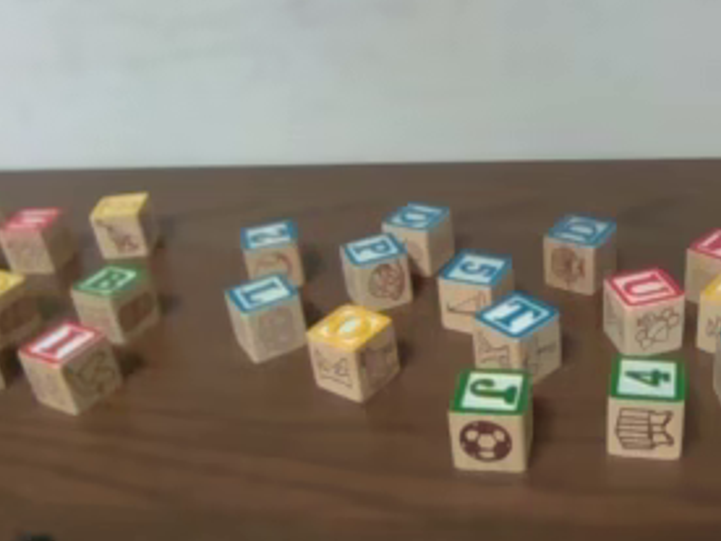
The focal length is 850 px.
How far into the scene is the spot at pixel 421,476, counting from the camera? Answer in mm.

346

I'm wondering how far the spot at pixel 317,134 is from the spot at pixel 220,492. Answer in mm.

345

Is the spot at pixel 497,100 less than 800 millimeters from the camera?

yes

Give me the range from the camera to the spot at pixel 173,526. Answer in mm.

345

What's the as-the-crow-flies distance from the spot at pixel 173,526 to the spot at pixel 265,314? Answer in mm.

116

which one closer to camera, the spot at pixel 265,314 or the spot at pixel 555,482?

spot at pixel 555,482

